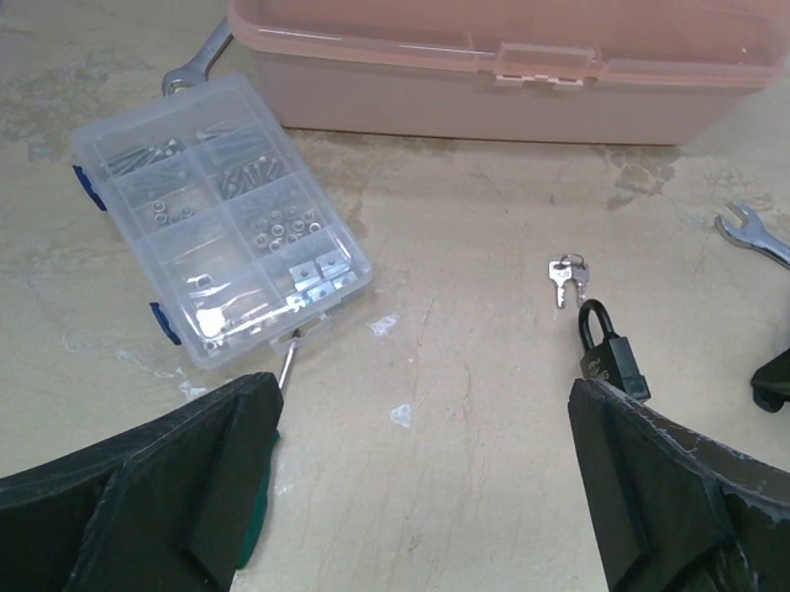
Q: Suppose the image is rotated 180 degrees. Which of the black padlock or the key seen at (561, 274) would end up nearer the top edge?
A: the black padlock
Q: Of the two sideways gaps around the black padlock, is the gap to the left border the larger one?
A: yes
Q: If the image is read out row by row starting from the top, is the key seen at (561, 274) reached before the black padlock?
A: yes
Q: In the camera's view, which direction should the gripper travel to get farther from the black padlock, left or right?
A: left
